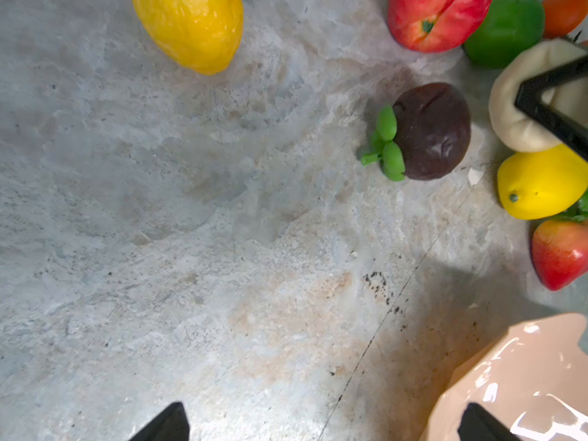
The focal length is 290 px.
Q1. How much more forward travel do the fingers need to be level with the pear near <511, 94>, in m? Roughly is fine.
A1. Approx. 0.16 m.

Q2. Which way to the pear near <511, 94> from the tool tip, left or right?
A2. The pear near <511, 94>? right.

